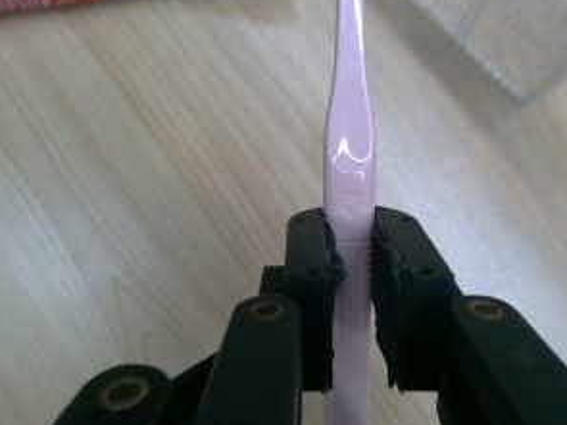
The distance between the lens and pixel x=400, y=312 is 7.5 centimeters.
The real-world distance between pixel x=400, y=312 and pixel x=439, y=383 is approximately 1.6 centimeters.
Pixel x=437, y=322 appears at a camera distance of 7.4 centimeters.
